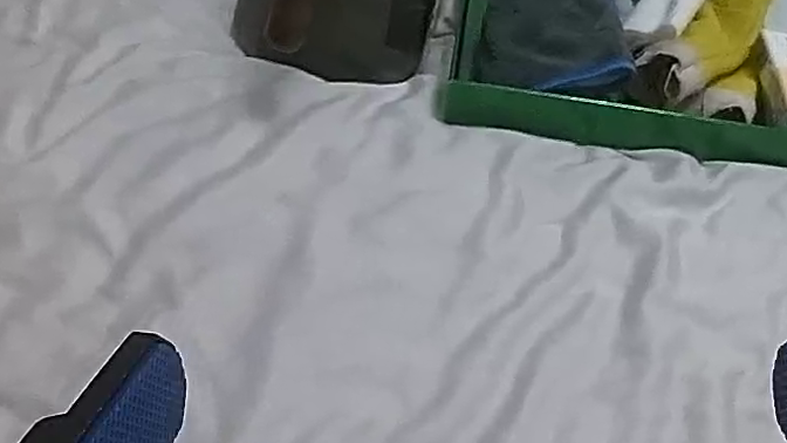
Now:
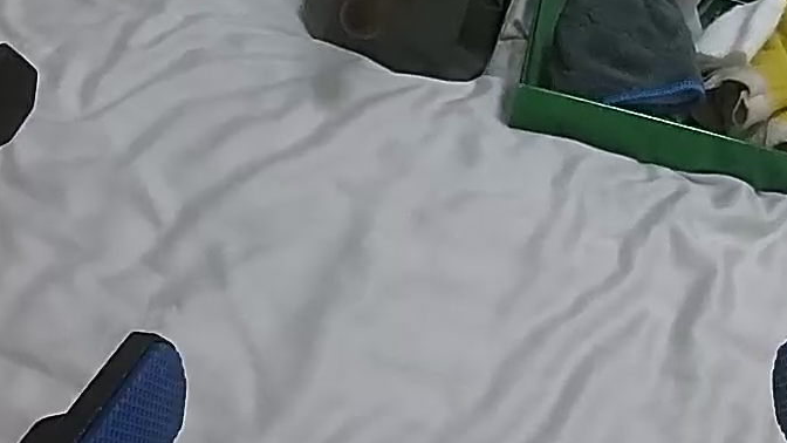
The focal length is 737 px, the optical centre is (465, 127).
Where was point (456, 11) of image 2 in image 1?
[380, 13]
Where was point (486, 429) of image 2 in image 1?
[442, 423]
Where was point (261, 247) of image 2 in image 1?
[209, 267]
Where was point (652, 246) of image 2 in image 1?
[595, 227]
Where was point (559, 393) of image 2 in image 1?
[511, 381]
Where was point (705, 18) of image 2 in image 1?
out of view
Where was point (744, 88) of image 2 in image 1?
[674, 61]
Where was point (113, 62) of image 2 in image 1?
[53, 101]
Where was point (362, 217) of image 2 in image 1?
[304, 227]
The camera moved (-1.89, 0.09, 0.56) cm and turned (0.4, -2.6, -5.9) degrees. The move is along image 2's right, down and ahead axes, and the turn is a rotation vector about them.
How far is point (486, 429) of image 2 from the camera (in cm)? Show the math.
In image 1: (442, 423)
Lens distortion: too large to triangulate
Depth by eye ≈ 30.1 cm
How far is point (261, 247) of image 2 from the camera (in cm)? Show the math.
In image 1: (209, 267)
Lens distortion: too large to triangulate
Depth by eye ≈ 34.1 cm
